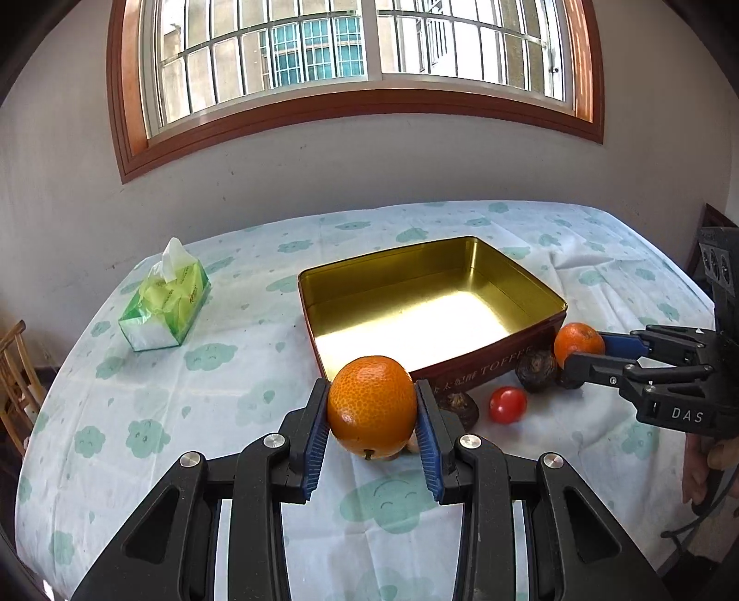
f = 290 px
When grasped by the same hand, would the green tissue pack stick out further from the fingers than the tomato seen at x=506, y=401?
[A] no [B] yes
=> [B] yes
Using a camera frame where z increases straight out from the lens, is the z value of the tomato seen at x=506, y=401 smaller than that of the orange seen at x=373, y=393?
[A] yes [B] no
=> [B] no
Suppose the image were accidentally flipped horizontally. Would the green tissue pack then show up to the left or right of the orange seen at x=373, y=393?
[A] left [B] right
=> [B] right
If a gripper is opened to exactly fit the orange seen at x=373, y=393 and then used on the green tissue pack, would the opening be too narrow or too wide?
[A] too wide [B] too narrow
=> [B] too narrow
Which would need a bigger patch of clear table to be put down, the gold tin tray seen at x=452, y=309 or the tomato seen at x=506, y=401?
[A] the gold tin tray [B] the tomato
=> [A] the gold tin tray
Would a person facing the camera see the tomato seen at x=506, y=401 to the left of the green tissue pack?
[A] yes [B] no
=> [A] yes
